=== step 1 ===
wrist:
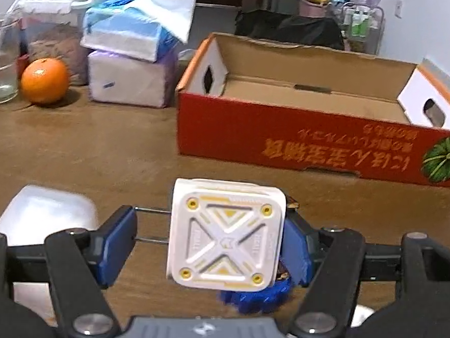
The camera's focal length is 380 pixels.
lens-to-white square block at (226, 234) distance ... 5 inches
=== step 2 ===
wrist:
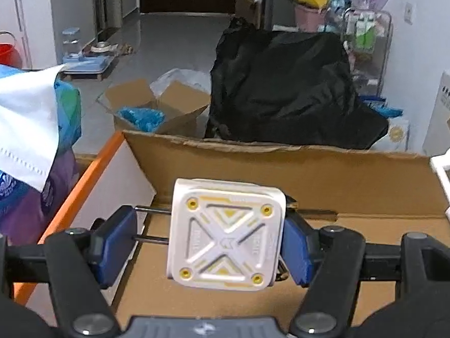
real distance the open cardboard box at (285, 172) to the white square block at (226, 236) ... 7 inches
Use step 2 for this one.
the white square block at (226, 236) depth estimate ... 5 inches
